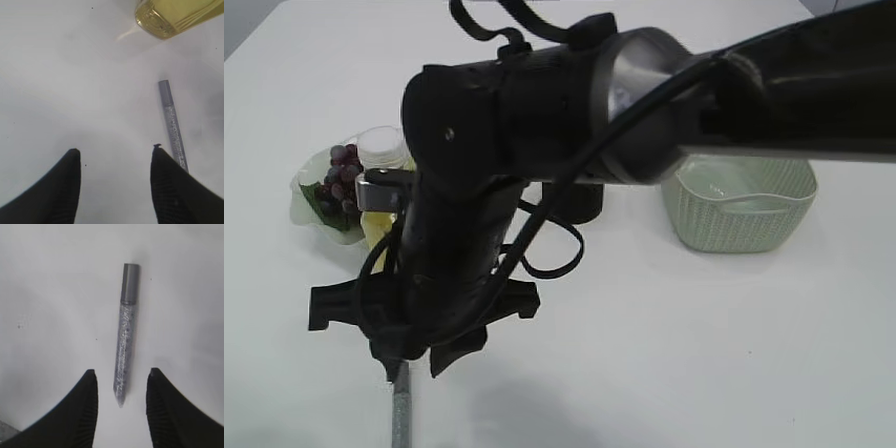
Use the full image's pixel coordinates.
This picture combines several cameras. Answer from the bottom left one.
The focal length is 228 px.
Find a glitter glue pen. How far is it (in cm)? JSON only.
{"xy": [125, 336], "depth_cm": 20.0}
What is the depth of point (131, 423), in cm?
23.3
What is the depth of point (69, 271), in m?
0.22
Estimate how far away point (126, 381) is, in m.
0.22
